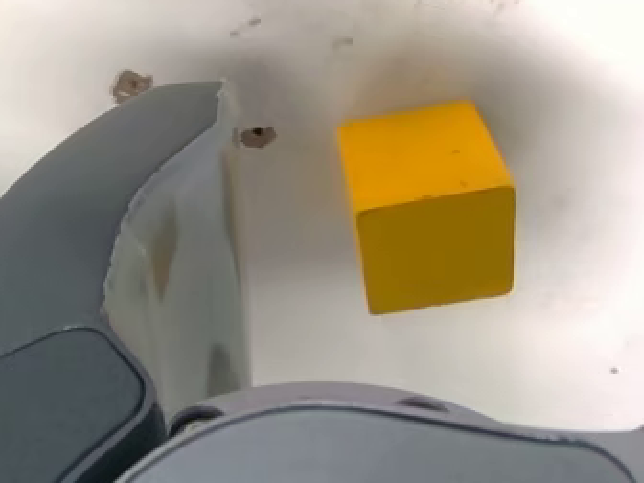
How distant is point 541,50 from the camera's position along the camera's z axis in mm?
211

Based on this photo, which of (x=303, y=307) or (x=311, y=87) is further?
(x=303, y=307)

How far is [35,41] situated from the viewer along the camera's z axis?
0.621 feet

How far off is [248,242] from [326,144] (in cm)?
4.5

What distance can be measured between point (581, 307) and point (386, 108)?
11.7 centimetres

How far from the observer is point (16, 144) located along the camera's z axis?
0.690 feet

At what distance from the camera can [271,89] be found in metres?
0.209

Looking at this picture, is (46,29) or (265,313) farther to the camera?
(265,313)

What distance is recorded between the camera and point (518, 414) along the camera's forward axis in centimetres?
32.6

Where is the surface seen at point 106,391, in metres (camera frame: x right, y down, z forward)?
(-0.020, 0.014, 0.070)

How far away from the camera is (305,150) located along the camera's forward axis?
0.736 feet

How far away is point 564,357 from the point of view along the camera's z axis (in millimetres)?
303

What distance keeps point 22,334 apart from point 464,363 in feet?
0.798

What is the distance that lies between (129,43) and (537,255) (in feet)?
0.503

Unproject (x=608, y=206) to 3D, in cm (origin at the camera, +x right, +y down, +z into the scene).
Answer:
(9.1, -1.2, 25.3)

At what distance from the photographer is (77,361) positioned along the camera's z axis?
7.2cm

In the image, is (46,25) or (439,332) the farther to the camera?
(439,332)

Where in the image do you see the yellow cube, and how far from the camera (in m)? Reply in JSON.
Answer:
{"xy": [426, 204], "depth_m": 0.190}
